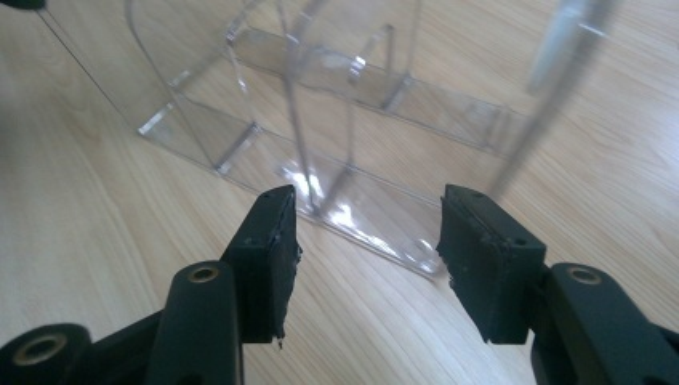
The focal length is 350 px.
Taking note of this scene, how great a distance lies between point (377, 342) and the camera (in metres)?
0.18

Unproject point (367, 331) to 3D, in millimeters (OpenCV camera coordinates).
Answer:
(15, 73, 182)

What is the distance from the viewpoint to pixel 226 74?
291 millimetres

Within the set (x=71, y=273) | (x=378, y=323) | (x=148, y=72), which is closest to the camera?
(x=378, y=323)

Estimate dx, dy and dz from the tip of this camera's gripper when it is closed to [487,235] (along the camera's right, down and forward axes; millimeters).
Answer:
(24, 3, -35)

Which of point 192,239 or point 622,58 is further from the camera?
point 622,58

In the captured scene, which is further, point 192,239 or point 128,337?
point 192,239

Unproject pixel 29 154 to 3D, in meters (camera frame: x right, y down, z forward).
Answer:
(-0.230, -0.028, 0.257)

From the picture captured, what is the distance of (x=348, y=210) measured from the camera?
0.718ft

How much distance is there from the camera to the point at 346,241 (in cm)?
20.8

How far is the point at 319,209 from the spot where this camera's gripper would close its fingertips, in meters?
0.11

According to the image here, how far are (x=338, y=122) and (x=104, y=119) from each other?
184mm

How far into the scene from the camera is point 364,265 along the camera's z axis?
0.20 m

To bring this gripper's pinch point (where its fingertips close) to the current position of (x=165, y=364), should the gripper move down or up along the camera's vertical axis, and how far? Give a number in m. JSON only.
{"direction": "down", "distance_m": 0.017}

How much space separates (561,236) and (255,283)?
0.652 ft

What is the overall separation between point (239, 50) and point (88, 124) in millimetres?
135

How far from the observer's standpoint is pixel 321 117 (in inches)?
10.25

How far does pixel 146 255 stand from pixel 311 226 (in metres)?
0.10

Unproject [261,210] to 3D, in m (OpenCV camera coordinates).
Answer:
(-0.019, 0.005, 0.086)

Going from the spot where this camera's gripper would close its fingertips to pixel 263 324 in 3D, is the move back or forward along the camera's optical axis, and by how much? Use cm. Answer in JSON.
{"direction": "back", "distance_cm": 3.8}

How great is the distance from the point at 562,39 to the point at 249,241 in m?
0.34

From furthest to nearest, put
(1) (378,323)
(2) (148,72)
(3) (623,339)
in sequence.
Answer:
(2) (148,72), (1) (378,323), (3) (623,339)

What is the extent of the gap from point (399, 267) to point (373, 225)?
0.097 feet

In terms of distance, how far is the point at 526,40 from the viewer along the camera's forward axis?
29.5 centimetres

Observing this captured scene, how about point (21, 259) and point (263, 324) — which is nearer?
point (263, 324)

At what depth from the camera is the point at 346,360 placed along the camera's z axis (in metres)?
0.17

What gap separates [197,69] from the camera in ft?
0.97
